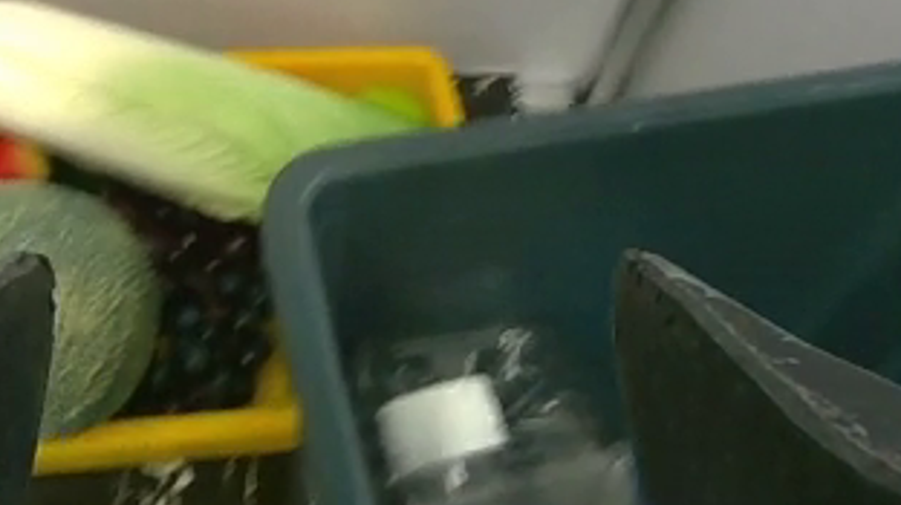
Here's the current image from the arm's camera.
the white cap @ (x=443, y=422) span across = 18 millimeters
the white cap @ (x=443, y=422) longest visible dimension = 32 millimeters
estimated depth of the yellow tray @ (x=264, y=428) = 551 millimeters
